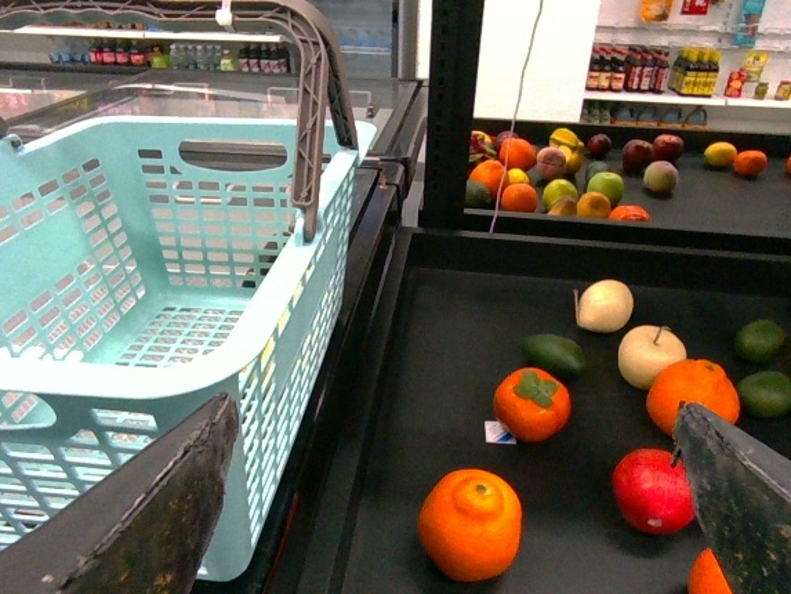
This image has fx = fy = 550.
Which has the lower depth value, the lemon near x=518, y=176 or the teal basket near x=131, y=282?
the teal basket

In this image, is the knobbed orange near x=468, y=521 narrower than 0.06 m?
no

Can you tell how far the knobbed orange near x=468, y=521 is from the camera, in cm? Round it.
about 46 cm

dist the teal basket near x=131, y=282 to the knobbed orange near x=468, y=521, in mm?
about 395 mm

